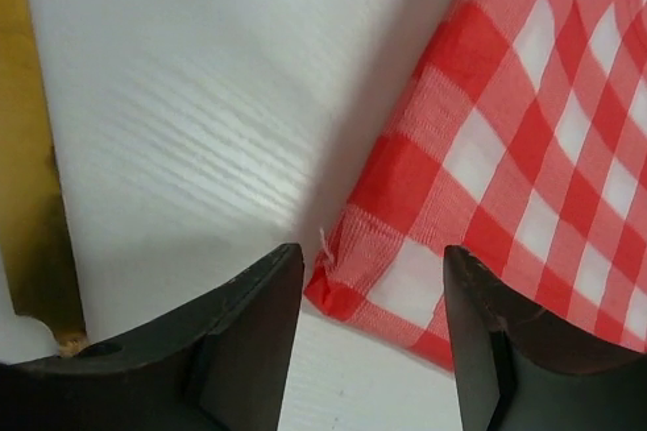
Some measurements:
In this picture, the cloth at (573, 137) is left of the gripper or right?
right
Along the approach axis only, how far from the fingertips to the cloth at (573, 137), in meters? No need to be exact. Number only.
0.11
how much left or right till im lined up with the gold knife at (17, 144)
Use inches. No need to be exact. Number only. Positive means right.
-4
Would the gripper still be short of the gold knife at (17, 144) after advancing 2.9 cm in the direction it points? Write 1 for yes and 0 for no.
0
